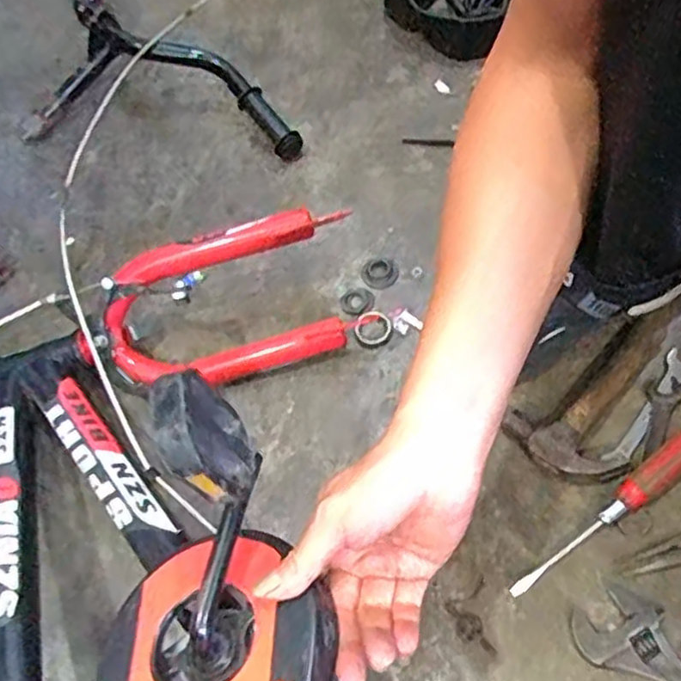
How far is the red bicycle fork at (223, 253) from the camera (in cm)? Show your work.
Opposite edges: (107, 280), (348, 210)
True size ~ 23.7 cm
Size in the image = sqrt((348 - 107)**2 + (280 - 210)**2) = 251 px
Focal length ~ 680 px
Depth = focal length * true size / size in the image = 680 * 23.7 / 251 = 64.2 cm
